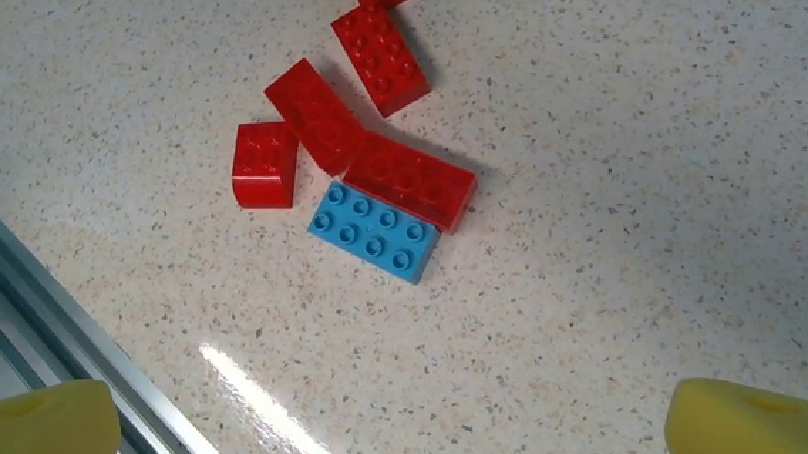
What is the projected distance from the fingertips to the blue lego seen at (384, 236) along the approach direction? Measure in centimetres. 18.2
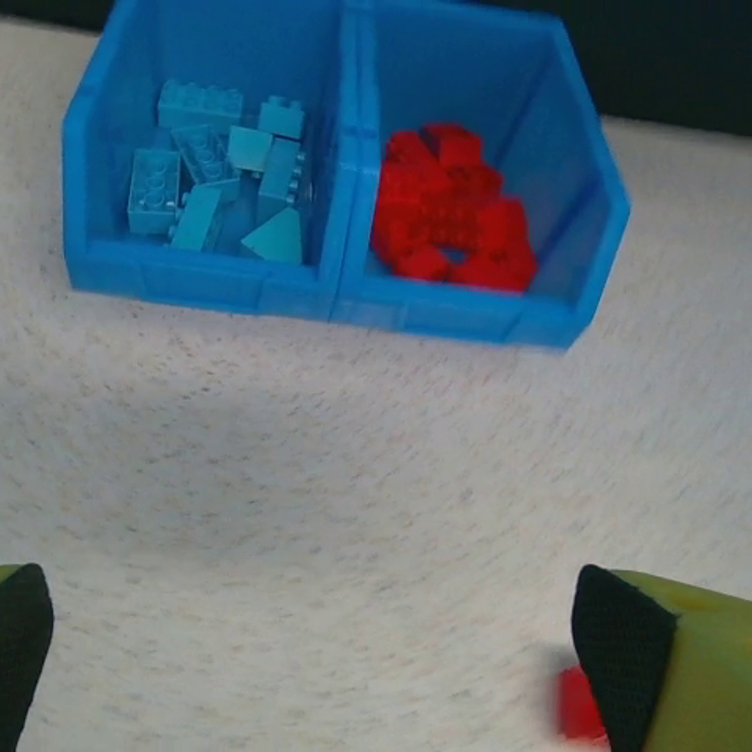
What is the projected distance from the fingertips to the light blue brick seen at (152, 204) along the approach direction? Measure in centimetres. 33.9
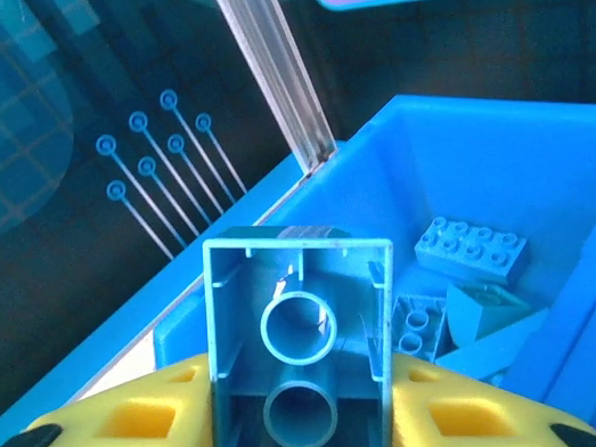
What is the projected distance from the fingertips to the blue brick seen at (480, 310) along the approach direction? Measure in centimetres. 11.5
